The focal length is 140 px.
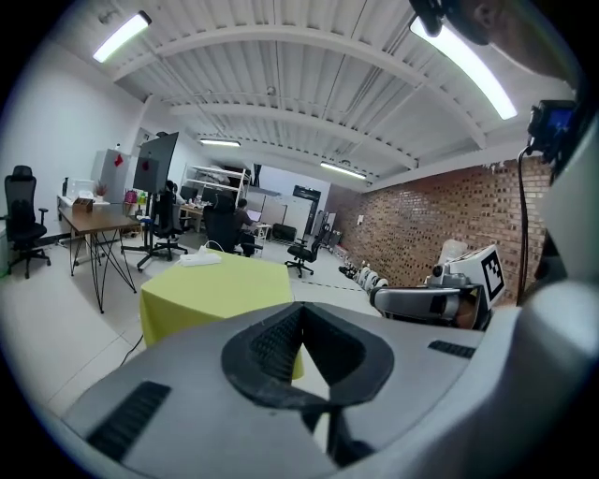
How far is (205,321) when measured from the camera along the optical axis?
14.57 inches

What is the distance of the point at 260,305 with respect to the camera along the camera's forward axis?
1.682 ft

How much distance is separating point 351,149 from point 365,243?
2.395m

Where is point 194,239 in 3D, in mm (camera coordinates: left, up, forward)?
(2515, -141, 2865)

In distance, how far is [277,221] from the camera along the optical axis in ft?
16.696

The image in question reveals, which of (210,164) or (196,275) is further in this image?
(210,164)

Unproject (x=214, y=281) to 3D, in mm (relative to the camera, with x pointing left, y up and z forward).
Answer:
(390, -218, 564)

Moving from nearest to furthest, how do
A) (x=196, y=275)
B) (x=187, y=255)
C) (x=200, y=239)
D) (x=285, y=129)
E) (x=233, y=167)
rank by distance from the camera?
1. (x=196, y=275)
2. (x=187, y=255)
3. (x=285, y=129)
4. (x=200, y=239)
5. (x=233, y=167)

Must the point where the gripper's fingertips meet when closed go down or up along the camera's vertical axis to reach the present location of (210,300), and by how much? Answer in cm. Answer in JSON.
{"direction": "down", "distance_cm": 19.6}

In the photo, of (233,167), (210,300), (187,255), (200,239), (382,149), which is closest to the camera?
(210,300)

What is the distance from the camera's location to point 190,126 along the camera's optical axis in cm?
269.4

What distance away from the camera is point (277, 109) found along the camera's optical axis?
6.502ft

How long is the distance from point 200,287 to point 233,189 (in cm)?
367.2

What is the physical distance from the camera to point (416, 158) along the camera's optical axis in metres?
2.193

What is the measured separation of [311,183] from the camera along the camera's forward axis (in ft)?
17.382

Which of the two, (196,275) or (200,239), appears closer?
(196,275)

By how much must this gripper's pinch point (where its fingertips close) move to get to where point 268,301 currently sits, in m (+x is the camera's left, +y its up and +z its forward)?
(0.146, -0.234, 0.438)

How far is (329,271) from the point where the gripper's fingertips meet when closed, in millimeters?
3339

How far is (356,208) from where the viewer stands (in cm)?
470.7

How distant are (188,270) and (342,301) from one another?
2.086m

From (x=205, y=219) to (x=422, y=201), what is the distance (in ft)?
10.339

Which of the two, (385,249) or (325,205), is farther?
(325,205)

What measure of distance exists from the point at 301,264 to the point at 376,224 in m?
2.108

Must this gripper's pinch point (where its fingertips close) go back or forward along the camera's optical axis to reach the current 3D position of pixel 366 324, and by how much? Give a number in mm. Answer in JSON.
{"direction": "back", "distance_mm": 49}

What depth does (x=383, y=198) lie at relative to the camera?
3.254 m

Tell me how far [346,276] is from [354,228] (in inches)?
74.10

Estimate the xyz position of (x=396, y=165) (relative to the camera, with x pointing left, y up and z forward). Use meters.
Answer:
(-2.225, 1.593, 2.754)
